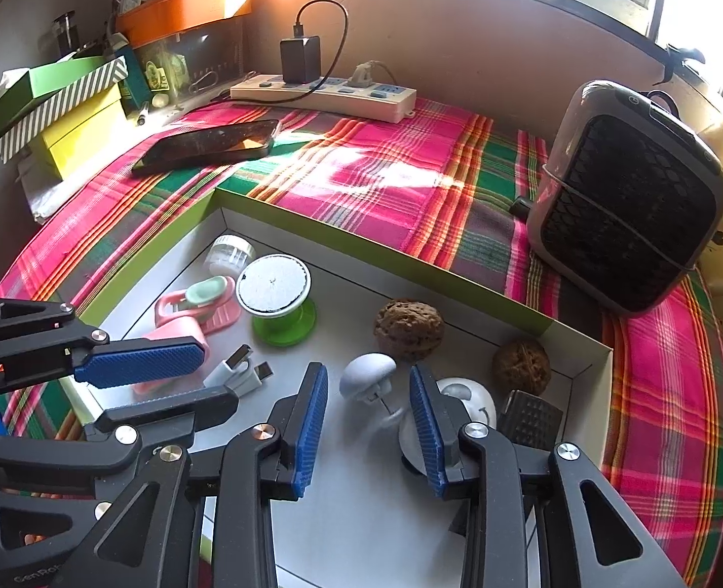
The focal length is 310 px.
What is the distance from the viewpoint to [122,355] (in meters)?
0.09

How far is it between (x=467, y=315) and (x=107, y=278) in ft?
0.79

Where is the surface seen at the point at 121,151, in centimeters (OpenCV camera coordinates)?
(-33.0, -19.4, 30.0)

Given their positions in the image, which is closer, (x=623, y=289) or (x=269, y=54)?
(x=623, y=289)

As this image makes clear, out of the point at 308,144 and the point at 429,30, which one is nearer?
the point at 308,144

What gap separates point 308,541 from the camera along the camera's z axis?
0.315 ft

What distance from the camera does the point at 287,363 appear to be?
0.471 ft

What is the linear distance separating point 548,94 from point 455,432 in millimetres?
443

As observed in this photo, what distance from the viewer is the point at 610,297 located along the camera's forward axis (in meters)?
0.15

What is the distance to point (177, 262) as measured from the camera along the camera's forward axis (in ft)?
0.55

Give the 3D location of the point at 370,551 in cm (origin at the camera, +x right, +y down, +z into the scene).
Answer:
(0.3, 10.4, 9.4)

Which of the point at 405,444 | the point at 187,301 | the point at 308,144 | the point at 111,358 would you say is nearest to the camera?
the point at 111,358

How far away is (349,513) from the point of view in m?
0.10

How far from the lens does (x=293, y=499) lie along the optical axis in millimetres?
65

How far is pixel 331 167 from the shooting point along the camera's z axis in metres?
0.24

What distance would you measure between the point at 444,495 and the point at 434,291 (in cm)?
9.6

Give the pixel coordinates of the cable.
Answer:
(237, 372)

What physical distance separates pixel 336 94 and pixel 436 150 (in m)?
0.14
